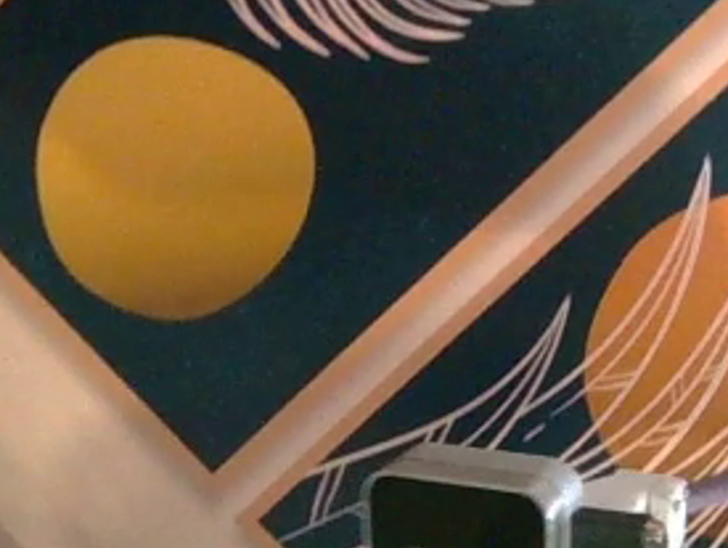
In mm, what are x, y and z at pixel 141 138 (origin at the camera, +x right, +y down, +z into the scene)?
(-141, -85, 667)

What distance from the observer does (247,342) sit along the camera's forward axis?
2.199ft

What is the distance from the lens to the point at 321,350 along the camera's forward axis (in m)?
0.669

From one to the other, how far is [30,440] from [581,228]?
0.380 meters

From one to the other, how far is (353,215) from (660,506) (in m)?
0.454

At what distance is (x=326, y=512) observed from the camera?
673mm

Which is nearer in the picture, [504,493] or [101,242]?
[504,493]

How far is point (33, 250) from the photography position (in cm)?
67.3

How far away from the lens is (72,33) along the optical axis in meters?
0.666

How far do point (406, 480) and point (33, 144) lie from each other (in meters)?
0.516

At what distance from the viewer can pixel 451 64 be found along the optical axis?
65.6 centimetres

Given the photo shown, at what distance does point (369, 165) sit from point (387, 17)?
9.1 cm

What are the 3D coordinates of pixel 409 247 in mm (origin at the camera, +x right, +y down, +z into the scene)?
(28, -16, 663)

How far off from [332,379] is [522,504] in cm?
46.4

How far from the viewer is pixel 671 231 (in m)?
0.655

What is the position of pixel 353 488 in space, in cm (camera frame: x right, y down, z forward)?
(-0.7, 13.9, 67.2)

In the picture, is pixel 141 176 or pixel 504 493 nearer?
pixel 504 493

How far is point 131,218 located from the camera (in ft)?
2.198

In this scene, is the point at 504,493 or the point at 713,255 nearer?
the point at 504,493

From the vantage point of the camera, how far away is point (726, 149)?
65.1 centimetres

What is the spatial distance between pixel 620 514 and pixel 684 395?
47.1 centimetres
